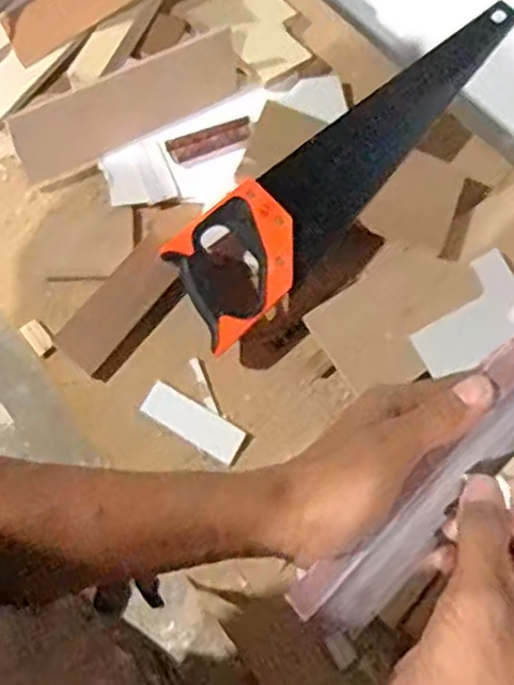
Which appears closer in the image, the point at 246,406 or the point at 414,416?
the point at 414,416

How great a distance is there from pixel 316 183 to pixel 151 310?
0.684ft

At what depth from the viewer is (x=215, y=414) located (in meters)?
0.67

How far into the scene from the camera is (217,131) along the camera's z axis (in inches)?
28.32

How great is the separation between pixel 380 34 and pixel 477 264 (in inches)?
23.36

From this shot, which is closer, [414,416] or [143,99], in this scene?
[414,416]

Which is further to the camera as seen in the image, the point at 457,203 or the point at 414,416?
the point at 457,203

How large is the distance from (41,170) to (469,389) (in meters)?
0.49

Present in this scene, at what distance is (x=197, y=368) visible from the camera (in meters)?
0.68

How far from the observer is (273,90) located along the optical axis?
0.74 meters

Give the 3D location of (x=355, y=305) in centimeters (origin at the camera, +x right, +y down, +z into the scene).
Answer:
(9.1, -4.1, 70.6)

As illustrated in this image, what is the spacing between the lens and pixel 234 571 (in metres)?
0.63

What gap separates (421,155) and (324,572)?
1.585ft

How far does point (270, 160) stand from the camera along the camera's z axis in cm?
69.8

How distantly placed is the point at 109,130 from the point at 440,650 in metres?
0.54

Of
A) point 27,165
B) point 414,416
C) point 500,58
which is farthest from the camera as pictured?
point 500,58

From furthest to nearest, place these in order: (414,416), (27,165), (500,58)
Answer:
(500,58) → (27,165) → (414,416)

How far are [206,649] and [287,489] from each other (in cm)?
106.1

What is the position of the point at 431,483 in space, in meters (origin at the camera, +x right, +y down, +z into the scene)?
(0.083, 0.065, 0.387)

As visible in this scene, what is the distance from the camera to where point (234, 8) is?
2.488 ft

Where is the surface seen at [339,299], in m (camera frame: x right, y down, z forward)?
(0.076, -0.045, 0.704)

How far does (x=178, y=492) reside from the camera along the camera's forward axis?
37.6 cm

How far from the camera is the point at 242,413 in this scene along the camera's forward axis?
0.68 metres
